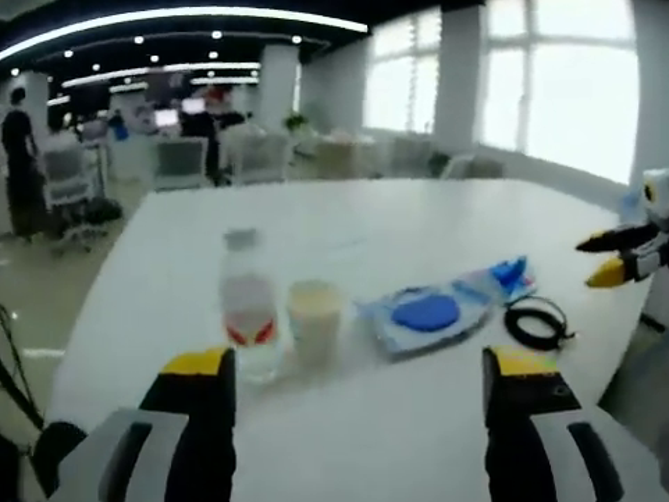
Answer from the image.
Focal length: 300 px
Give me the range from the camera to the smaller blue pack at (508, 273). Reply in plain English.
Around 47.0 centimetres.
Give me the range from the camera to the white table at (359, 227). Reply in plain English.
Around 74.5 centimetres.
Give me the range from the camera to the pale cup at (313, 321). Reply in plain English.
Around 29.5 centimetres.
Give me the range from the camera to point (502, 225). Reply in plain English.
Around 83.2 centimetres.
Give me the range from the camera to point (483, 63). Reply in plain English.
Around 233.9 centimetres.
